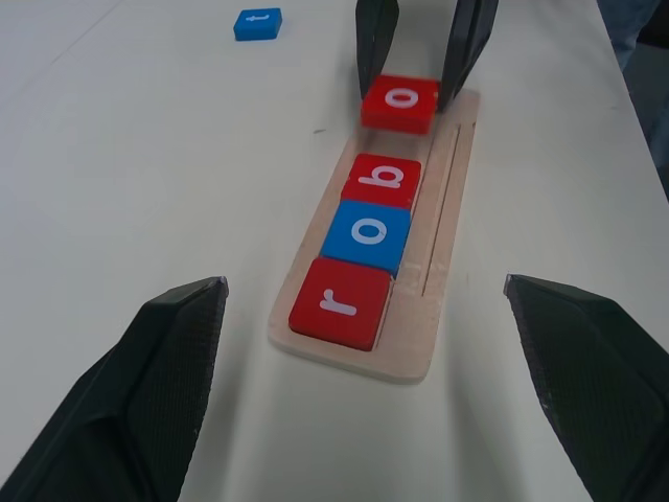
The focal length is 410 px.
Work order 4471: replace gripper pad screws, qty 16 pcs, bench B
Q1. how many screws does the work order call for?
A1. The work order calls for 16 pcs.

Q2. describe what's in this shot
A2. Dark gripper fingers hold a red letter block over a wooden tray that already has other letter blocks in it, on a white table.

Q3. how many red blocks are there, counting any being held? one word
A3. Three

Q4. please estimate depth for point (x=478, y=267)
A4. Seen from the camera, point (x=478, y=267) lies at a depth of 14.6 cm.

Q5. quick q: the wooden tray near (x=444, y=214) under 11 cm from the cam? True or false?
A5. false

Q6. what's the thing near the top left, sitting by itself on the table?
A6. It's a blue block with a white letter t on it.

